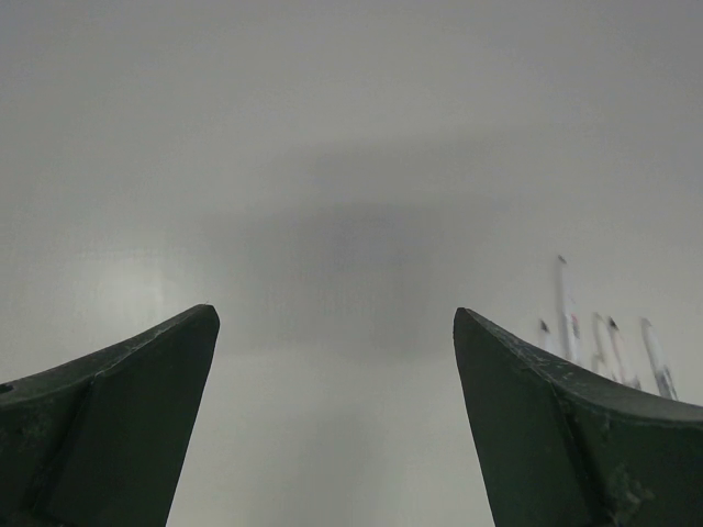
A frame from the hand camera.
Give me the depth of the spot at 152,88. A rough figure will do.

314mm.

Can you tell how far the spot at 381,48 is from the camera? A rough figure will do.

355mm.

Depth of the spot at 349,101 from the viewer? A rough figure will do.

334mm.

